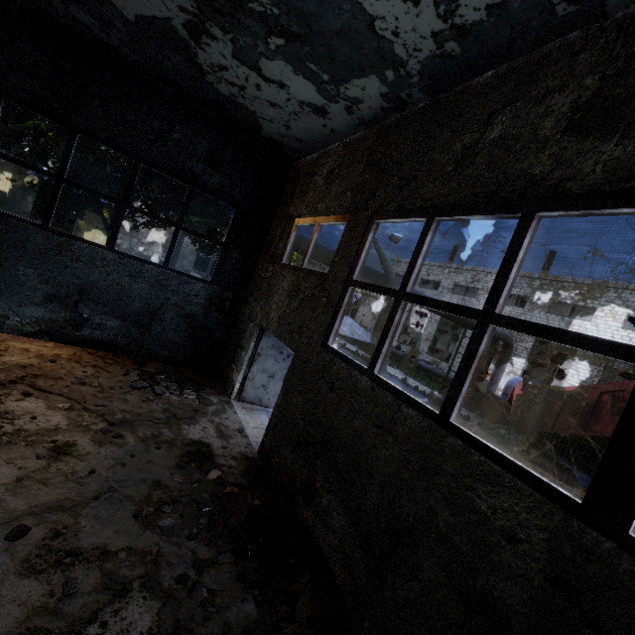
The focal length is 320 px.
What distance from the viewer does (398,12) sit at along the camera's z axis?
377cm

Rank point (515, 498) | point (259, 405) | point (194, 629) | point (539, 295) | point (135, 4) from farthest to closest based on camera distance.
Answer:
point (539, 295) > point (259, 405) > point (135, 4) > point (194, 629) > point (515, 498)

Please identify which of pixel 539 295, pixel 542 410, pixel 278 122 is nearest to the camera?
pixel 278 122

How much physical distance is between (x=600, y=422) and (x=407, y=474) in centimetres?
822

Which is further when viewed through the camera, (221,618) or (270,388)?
(270,388)

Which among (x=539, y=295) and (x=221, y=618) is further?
(x=539, y=295)

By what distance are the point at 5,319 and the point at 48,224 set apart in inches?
96.0

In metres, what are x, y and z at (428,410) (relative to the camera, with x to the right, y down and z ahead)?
(1.22, 1.03, 3.52)

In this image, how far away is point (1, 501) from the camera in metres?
3.59

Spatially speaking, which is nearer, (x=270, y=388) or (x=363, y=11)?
(x=363, y=11)

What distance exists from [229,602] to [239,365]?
5.65 m

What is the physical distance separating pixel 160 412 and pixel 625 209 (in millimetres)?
7601

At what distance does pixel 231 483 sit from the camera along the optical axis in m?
5.29

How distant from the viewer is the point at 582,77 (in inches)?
121

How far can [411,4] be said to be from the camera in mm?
3621

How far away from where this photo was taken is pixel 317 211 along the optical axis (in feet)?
23.9

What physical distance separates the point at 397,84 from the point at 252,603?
7178 mm

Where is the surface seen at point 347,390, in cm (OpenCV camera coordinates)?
(44, 107, 466)

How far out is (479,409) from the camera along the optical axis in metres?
22.7

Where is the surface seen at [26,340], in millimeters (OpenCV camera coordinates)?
(-6886, 551, 7508)

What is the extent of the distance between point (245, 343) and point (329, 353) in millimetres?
4090

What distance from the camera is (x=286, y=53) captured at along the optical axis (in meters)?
5.13

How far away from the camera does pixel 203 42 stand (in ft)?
18.4
